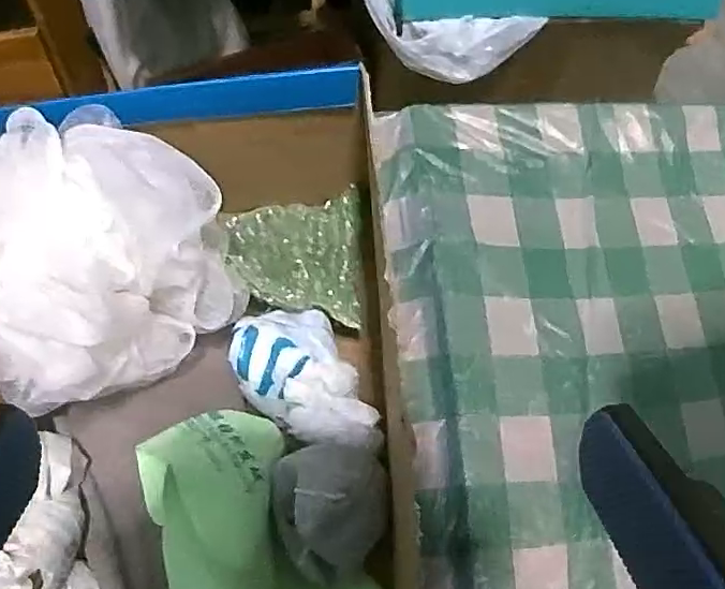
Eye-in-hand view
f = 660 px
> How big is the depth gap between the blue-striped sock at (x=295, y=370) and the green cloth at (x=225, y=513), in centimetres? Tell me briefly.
The blue-striped sock at (x=295, y=370) is 4.8cm farther back.
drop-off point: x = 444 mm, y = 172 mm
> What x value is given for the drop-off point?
The x value given is 444 mm.
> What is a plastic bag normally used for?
Carrying or holding things
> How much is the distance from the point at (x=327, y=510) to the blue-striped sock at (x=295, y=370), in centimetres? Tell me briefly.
About 7.0cm, straight-line.
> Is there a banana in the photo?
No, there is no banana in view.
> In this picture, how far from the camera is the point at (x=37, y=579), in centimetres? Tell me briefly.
Maybe 25.5cm.
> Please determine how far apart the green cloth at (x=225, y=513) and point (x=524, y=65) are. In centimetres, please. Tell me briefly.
I get 53.3cm.
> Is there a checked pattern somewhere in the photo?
Yes, there is.
